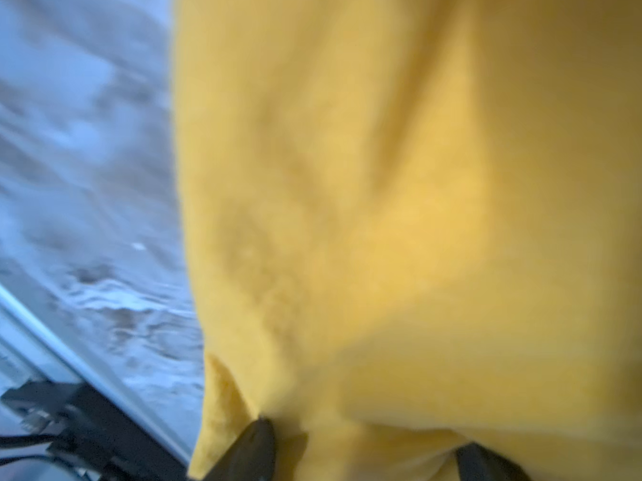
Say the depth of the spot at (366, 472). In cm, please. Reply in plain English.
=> Roughly 8.3 cm from the viewpoint.
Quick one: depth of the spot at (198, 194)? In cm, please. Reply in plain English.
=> Estimated at 7.3 cm.
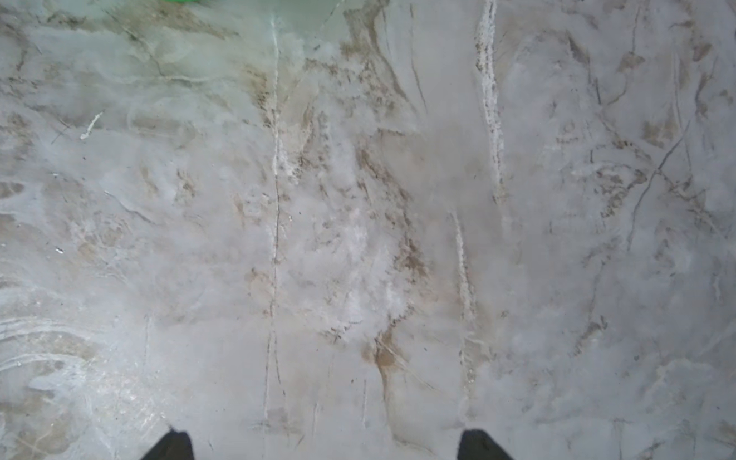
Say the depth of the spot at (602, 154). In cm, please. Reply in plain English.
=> Roughly 28.2 cm from the viewpoint.
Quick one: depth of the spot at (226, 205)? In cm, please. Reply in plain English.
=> Estimated at 21.5 cm.
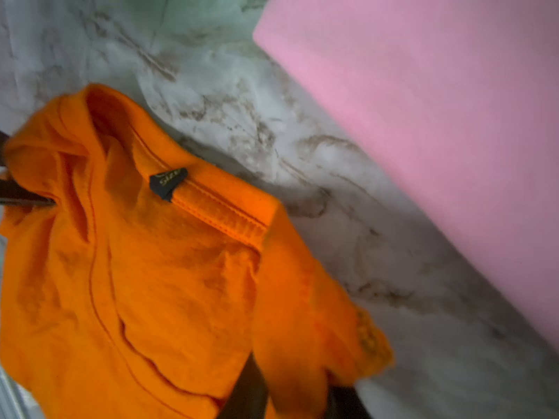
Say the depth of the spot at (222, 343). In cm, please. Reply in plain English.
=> Roughly 10.4 cm from the viewpoint.
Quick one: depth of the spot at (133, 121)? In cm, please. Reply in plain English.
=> Estimated at 12.5 cm.
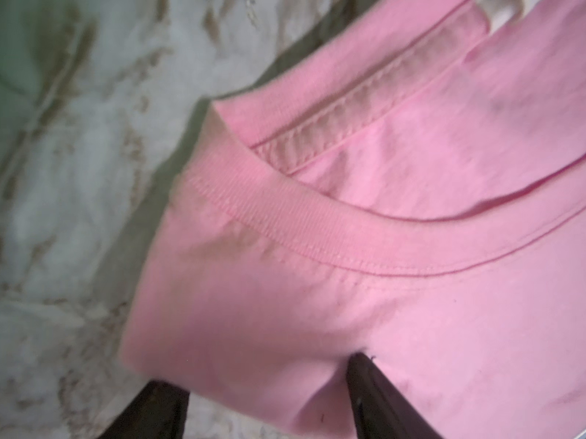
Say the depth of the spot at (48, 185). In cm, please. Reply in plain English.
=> Roughly 6.4 cm from the viewpoint.
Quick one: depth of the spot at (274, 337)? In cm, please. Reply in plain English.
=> Estimated at 8.6 cm.
